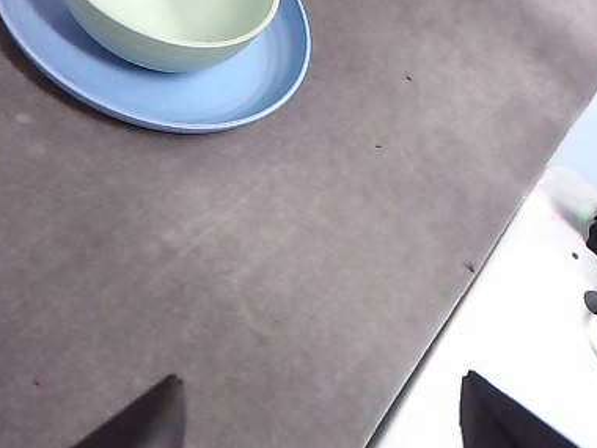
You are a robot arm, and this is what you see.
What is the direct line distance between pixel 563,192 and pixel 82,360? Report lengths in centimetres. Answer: approximately 38.8 cm
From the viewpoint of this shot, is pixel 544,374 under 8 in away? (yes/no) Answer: no
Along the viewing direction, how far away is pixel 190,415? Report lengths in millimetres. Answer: approximately 361 mm
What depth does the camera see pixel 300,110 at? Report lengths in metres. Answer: approximately 0.492 m
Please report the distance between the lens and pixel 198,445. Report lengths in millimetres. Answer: approximately 355 mm
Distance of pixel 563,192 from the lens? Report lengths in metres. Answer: approximately 0.560 m
